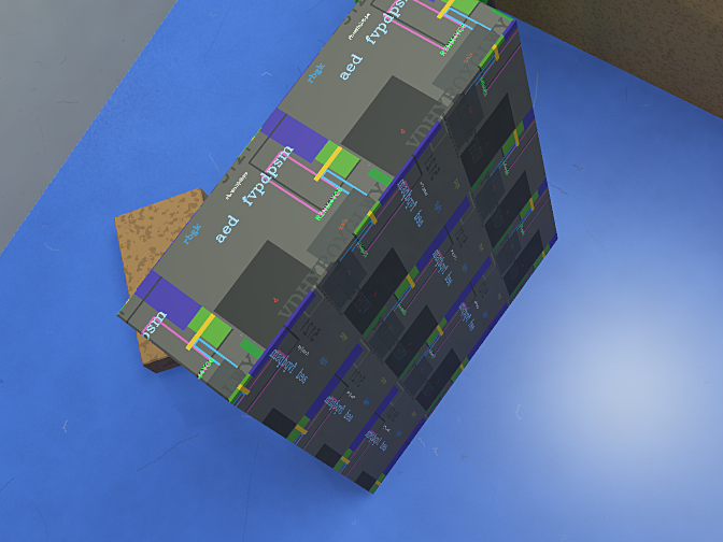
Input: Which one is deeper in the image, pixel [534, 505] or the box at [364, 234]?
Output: pixel [534, 505]
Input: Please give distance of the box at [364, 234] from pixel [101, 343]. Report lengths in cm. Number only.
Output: 29
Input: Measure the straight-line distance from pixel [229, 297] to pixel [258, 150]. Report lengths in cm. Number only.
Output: 5
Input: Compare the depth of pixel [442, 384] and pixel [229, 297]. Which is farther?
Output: pixel [442, 384]
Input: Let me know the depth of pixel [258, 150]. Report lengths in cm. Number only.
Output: 40
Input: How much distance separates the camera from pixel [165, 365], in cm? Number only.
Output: 61
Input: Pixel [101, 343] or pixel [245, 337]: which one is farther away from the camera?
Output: pixel [101, 343]
